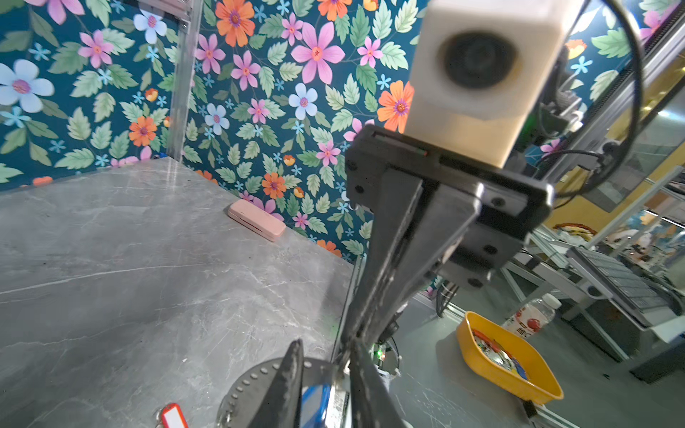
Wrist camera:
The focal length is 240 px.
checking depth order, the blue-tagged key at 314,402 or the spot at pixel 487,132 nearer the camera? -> The blue-tagged key at 314,402.
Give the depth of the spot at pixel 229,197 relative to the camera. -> About 30.0 inches.
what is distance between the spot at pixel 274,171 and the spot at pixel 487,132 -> About 29.1 inches.
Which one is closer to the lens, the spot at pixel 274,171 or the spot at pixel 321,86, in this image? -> The spot at pixel 321,86.
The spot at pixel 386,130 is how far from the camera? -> About 5.4 inches.
